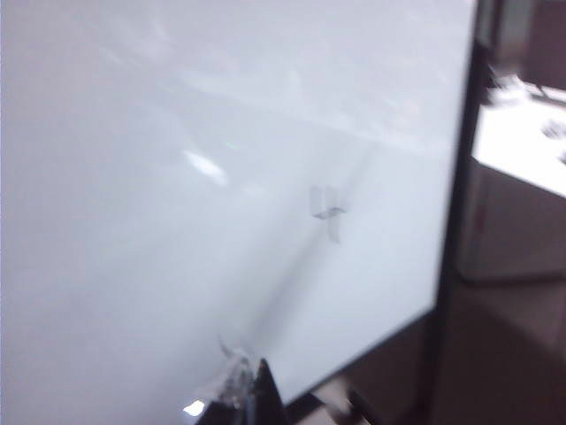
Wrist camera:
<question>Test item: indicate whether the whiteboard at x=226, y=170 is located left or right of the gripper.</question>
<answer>left</answer>
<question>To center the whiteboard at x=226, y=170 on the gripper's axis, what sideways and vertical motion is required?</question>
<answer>left 5.9 centimeters, then down 8.1 centimeters</answer>
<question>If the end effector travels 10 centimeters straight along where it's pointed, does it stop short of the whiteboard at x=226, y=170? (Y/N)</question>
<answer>Y</answer>
